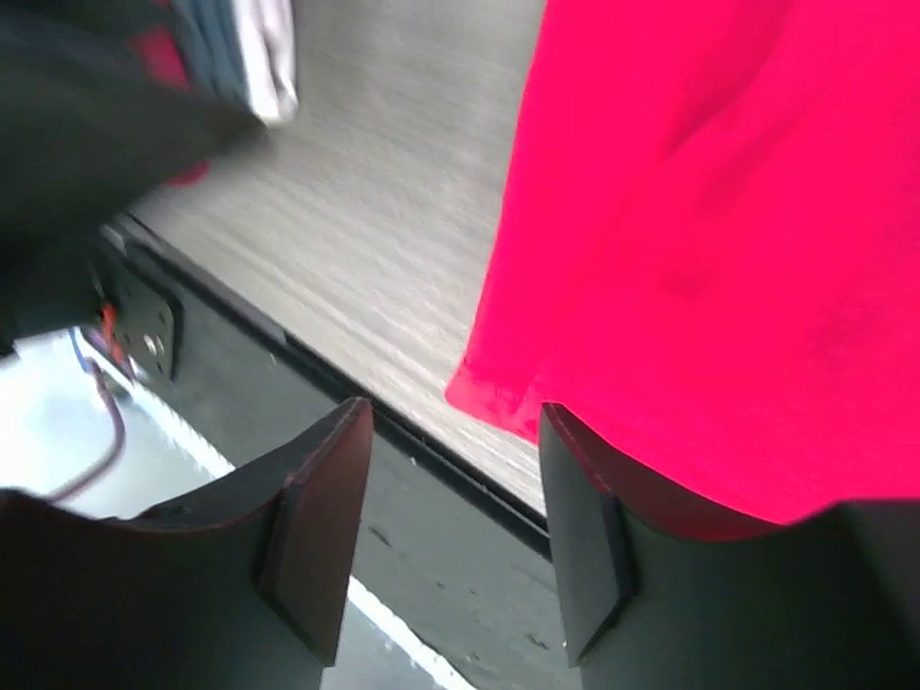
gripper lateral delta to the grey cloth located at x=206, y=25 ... Left: 10.6cm
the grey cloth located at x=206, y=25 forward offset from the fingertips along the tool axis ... 17.1cm
